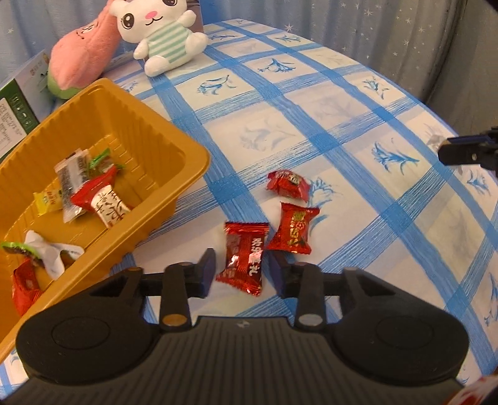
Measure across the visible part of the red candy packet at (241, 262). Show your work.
Physical size ≈ 4.8 cm
Endpoints: (238, 288), (246, 223)
Size in the image = √((246 - 238)² + (288 - 223)²) = 65 px
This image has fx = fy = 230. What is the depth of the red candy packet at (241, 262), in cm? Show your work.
Depth = focal length × physical size / size in the image = 230 × 4.8 / 65 = 17.0 cm
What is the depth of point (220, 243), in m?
0.180
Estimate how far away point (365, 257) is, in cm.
16.5
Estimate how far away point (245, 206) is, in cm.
19.7
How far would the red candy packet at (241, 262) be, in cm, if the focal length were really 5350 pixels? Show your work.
Depth = focal length × physical size / size in the image = 5350 × 4.8 / 65 = 395.1 cm
